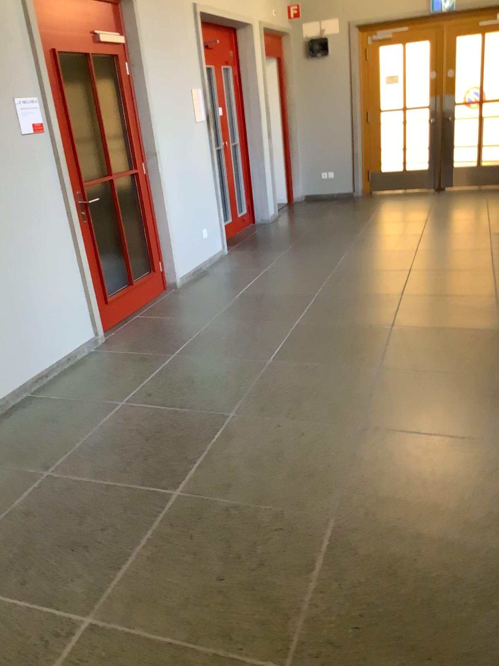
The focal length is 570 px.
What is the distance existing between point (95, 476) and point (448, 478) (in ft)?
5.16

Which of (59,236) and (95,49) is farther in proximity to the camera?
(95,49)

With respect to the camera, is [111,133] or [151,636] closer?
[151,636]

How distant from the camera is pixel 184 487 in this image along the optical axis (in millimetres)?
2552

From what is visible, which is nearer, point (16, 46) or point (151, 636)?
point (151, 636)

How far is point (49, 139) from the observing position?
3.70 meters

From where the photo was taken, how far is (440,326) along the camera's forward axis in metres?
3.91

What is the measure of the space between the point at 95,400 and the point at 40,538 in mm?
1162

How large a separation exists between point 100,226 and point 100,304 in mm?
615

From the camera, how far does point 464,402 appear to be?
2945 mm

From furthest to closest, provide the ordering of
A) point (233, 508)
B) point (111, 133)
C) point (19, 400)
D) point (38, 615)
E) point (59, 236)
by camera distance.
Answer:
point (111, 133) → point (59, 236) → point (19, 400) → point (233, 508) → point (38, 615)

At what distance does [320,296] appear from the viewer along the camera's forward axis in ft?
15.5

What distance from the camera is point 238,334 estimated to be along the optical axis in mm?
4122

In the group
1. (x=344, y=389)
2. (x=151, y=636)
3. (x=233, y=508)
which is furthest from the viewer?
(x=344, y=389)

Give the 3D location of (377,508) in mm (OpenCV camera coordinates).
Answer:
(508, 696, 2289)

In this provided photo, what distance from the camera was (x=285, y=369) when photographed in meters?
3.51

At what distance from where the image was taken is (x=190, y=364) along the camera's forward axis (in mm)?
3742

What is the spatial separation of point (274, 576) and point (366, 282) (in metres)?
3.34

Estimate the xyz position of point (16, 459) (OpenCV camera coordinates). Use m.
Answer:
(-1.16, 0.63, 2.88)

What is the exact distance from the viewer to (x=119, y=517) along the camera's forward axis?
2.40m

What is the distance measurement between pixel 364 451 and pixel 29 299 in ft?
7.40

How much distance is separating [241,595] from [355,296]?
307cm

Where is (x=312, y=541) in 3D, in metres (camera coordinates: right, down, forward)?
(0.23, 0.78, 2.16)
